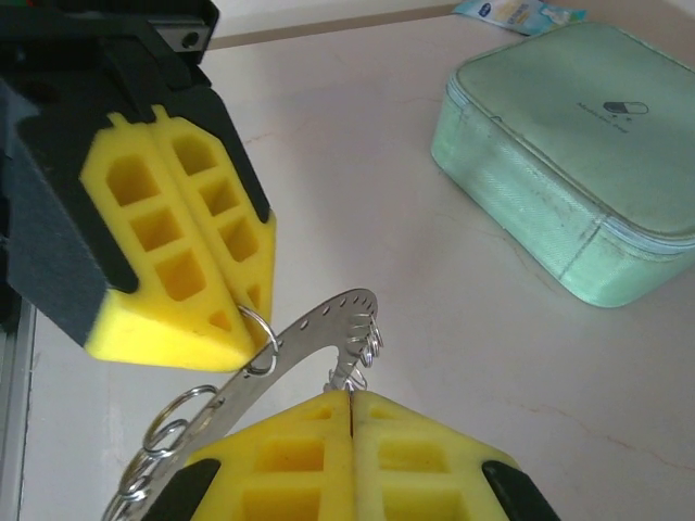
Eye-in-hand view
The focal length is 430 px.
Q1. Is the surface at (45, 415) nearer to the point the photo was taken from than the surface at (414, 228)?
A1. yes

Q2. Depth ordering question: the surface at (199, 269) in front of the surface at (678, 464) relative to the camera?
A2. yes

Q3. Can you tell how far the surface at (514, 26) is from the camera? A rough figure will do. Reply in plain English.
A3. The distance from the camera to the surface at (514, 26) is 61 cm.

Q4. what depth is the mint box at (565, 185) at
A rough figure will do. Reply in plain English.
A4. The mint box at (565, 185) appears at a camera distance of 33 cm.

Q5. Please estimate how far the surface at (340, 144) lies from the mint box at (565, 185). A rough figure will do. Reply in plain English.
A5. The straight-line distance between the surface at (340, 144) and the mint box at (565, 185) is 24 cm.

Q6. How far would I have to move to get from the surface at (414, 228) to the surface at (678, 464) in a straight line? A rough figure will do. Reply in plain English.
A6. The direct distance between the surface at (414, 228) and the surface at (678, 464) works out to 26 cm.

